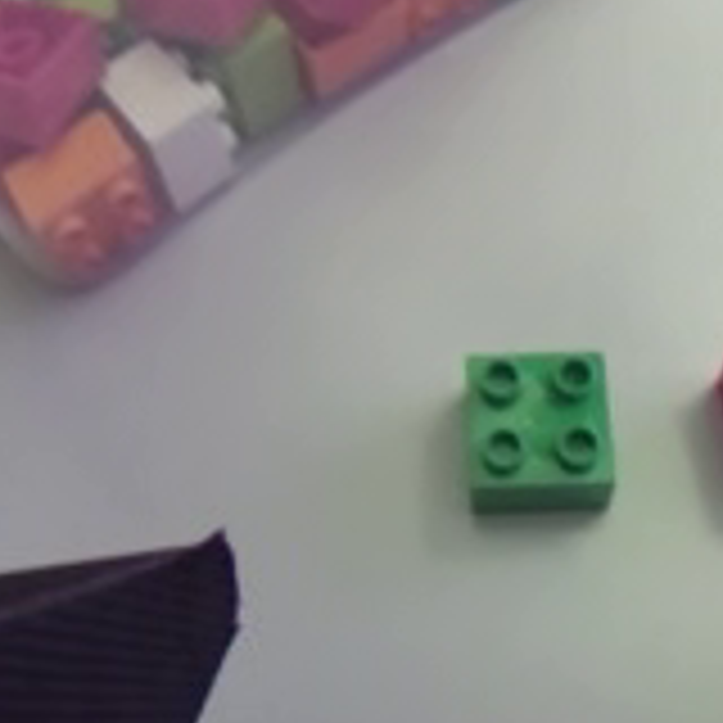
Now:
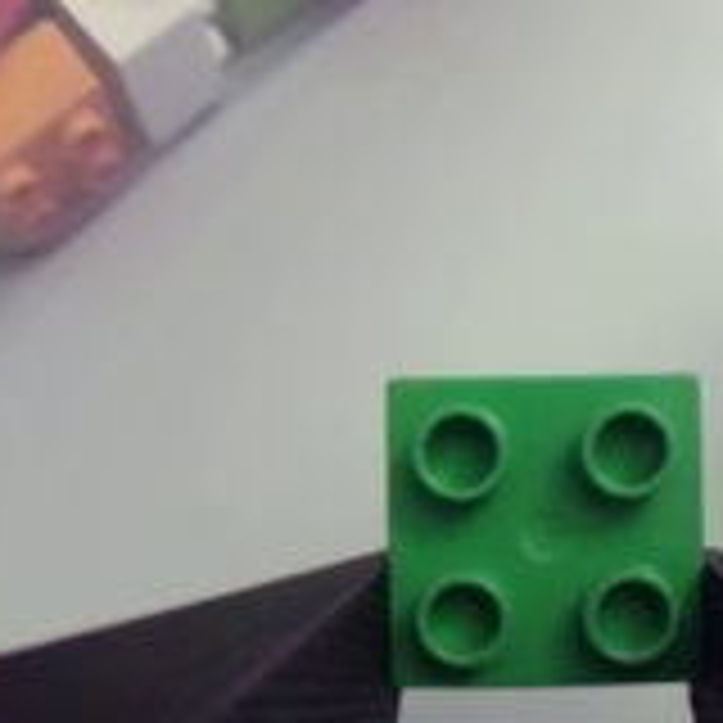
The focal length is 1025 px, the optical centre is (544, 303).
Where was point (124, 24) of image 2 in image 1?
[156, 115]
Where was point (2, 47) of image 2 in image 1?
[66, 126]
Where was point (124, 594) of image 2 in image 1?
[132, 544]
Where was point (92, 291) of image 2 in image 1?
[125, 319]
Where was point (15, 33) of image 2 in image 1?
[76, 117]
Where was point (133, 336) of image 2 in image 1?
[154, 353]
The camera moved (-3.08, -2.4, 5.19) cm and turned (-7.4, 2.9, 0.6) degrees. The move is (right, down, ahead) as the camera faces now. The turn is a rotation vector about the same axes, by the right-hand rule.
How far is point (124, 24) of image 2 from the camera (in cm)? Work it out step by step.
Same point in image 1: (156, 115)
Lens distortion: too large to triangulate
Depth ~ 16.2 cm
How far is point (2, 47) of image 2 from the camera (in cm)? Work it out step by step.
Same point in image 1: (66, 126)
Lens distortion: too large to triangulate
Depth ~ 14.3 cm
